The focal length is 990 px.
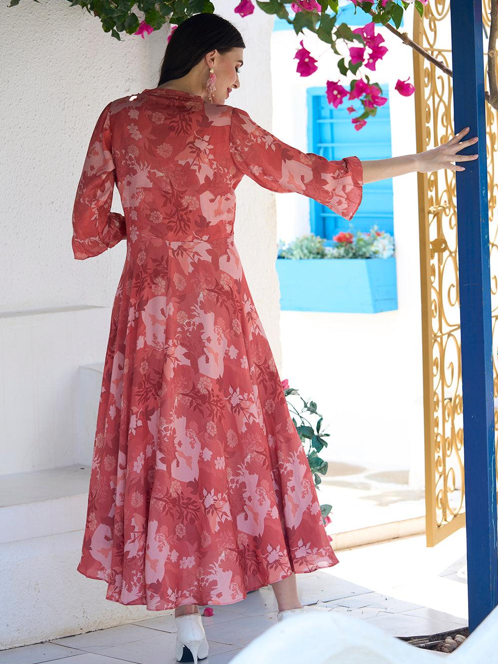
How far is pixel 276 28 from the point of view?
330 inches

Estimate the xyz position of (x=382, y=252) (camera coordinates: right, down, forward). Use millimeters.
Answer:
(937, -555, 6967)

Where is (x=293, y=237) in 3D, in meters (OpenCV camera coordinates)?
(0.39, -0.81, 8.57)

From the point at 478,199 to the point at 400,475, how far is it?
3.52m

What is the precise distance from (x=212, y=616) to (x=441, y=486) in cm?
177

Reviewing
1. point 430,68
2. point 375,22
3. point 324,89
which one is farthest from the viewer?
point 324,89

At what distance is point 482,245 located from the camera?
99.4 inches

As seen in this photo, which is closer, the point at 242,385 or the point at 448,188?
the point at 242,385

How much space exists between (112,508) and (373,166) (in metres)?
1.22

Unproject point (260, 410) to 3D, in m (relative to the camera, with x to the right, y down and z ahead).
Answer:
(0.03, 0.22, 2.81)

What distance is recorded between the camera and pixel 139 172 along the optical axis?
2742 mm

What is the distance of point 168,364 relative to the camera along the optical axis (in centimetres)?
272

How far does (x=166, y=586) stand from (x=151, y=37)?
223cm

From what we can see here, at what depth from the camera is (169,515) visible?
272 cm

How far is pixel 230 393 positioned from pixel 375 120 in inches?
226

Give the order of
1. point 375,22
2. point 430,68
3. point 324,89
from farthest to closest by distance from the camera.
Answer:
point 324,89 > point 430,68 > point 375,22

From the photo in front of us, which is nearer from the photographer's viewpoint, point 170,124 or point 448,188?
point 170,124

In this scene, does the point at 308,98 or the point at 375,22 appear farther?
the point at 308,98

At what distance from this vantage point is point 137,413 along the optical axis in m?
2.76

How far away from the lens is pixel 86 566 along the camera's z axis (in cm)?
289

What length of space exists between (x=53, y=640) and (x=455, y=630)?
130 cm

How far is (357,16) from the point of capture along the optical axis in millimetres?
7852

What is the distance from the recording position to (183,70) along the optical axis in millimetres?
2757
